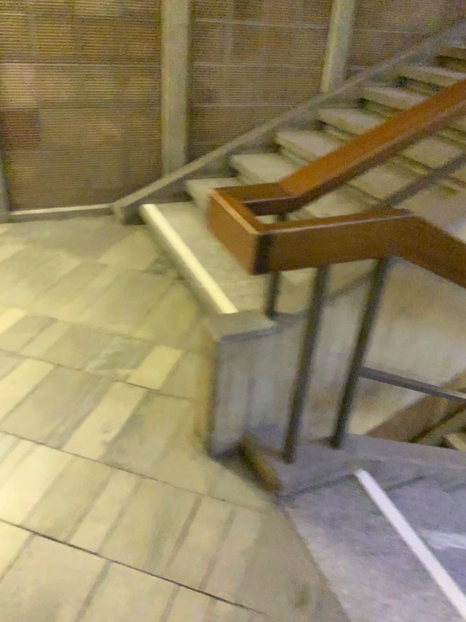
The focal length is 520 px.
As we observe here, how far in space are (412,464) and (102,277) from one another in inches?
72.0

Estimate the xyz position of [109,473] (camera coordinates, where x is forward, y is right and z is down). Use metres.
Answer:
(1.73, -0.41, 0.56)

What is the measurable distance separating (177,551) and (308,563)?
38 cm

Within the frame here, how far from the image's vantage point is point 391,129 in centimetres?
150

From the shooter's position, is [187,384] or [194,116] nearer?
[187,384]

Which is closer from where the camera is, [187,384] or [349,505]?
[349,505]

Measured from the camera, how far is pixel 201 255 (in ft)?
9.42

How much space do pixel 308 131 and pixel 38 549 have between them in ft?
10.1

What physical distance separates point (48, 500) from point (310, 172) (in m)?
1.27

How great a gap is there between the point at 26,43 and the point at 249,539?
2.86 metres

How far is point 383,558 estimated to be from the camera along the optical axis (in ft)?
5.01

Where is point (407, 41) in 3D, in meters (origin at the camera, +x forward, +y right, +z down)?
(3.82, 1.29, -1.93)

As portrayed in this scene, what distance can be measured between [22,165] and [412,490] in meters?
2.86

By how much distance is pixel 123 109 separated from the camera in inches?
131

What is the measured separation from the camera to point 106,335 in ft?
7.86

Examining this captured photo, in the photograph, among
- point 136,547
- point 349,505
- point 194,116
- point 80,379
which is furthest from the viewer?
point 194,116

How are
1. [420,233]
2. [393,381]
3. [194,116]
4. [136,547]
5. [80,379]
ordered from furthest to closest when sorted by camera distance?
[194,116]
[80,379]
[393,381]
[136,547]
[420,233]

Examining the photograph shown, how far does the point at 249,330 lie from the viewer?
1616mm

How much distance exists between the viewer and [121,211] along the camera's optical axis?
356 centimetres

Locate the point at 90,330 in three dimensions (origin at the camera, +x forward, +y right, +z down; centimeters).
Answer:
(242, -66, 12)

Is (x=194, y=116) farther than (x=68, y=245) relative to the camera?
Yes

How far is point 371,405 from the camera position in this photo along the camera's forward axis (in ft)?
6.65

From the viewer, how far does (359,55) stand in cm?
378
